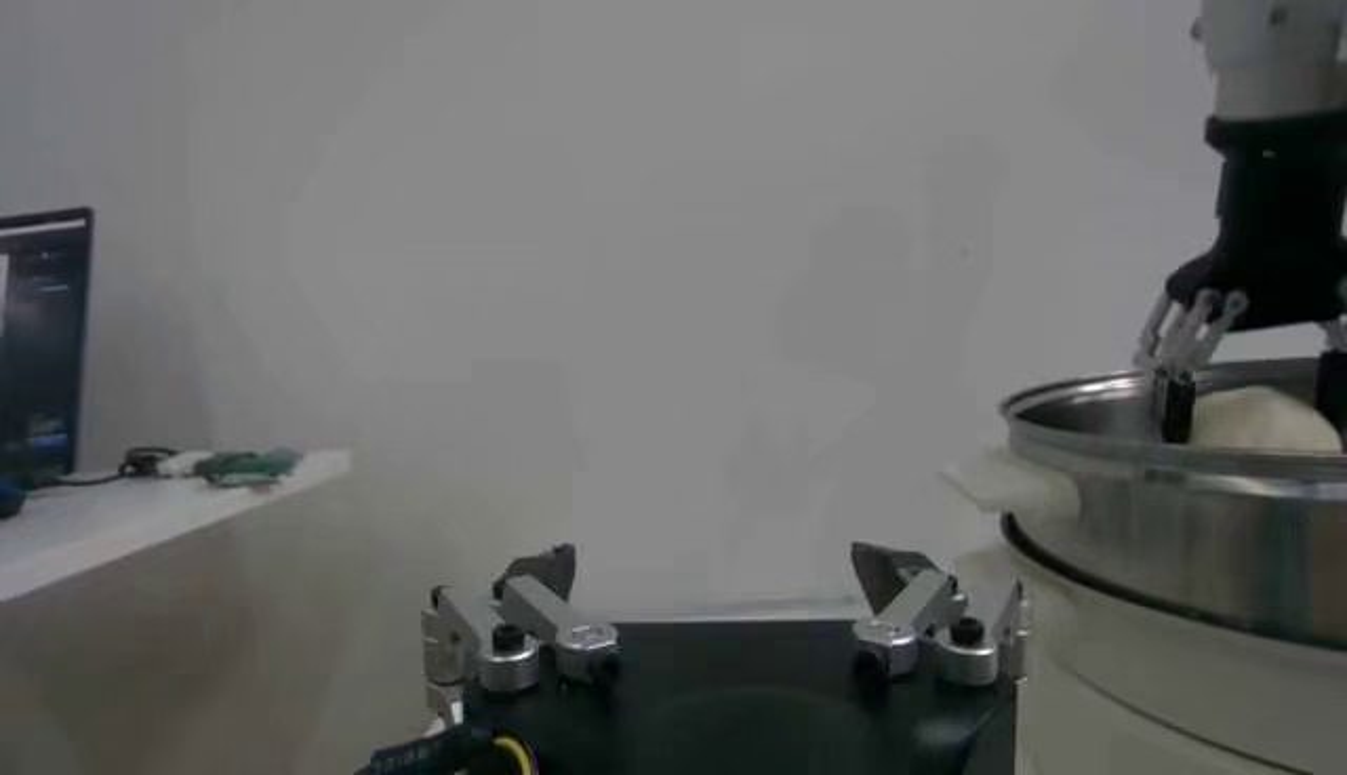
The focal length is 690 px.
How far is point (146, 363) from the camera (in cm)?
75.9
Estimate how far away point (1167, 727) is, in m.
0.306
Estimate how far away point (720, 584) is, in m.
0.708
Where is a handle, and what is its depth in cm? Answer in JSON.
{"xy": [1007, 485], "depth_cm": 34.2}
